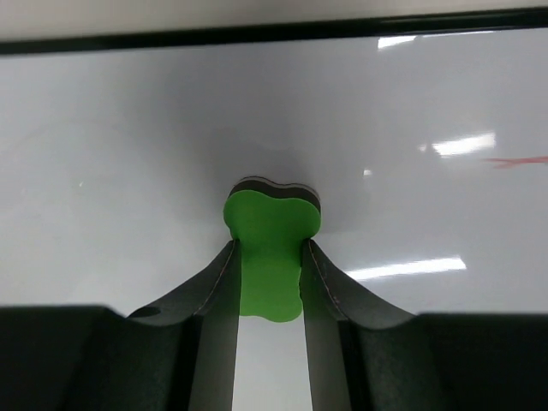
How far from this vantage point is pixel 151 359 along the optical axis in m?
0.048

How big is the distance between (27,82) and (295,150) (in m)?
0.123

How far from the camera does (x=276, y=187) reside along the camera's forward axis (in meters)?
0.146

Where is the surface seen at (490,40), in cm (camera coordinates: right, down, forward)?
(7.5, -5.9, 11.5)

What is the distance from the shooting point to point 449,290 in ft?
0.557

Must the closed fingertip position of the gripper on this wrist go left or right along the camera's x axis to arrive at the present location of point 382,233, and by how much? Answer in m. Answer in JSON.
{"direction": "right", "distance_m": 0.052}

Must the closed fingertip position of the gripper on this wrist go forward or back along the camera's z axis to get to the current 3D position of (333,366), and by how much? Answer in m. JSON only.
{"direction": "back", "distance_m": 0.083}

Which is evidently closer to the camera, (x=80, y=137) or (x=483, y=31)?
(x=483, y=31)

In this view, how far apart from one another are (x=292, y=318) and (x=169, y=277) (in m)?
0.077

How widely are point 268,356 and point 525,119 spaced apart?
187mm

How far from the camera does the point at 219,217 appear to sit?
167mm

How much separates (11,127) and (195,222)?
3.87 inches

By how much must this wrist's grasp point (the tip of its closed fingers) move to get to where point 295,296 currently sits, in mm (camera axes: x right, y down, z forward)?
(11, 24, 9)

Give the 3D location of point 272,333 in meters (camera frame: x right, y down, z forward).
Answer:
(-0.001, 0.075, 0.204)

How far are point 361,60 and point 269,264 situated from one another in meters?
0.092

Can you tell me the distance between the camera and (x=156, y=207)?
0.170 metres

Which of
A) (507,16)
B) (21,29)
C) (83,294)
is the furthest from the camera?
(83,294)

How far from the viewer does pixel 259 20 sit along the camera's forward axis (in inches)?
4.81

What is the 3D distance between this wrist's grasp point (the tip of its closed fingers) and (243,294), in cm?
2.8

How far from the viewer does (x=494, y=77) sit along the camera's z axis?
4.72 inches

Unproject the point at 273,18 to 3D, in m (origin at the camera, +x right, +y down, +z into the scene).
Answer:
(-0.001, -0.070, 0.121)

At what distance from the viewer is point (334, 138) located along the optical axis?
0.139m

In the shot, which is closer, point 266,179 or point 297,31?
point 297,31

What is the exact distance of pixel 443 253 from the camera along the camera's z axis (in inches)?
6.28

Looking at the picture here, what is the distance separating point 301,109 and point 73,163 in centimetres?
11.6

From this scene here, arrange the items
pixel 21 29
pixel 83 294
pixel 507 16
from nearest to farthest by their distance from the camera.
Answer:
pixel 507 16 → pixel 21 29 → pixel 83 294

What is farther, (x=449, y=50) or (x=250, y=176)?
(x=250, y=176)
